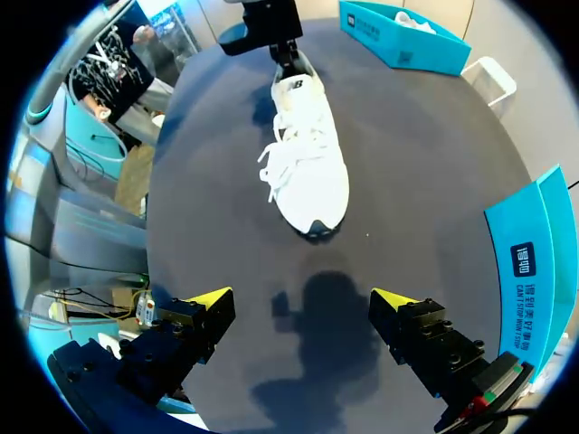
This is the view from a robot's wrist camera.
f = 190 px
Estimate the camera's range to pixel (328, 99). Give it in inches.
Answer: Seen from the camera, pixel (328, 99) lies at a depth of 12.5 in.
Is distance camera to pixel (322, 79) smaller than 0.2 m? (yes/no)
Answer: No.
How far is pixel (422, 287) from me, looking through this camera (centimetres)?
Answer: Along the camera's viewing axis, pixel (422, 287) is 22.2 cm out.
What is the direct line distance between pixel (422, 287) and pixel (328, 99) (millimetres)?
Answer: The distance of pixel (422, 287) from pixel (328, 99) is about 368 mm.
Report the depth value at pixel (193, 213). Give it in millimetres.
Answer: Relative to the camera, pixel (193, 213) sits at a depth of 292 mm.
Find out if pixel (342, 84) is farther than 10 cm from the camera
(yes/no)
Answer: Yes.
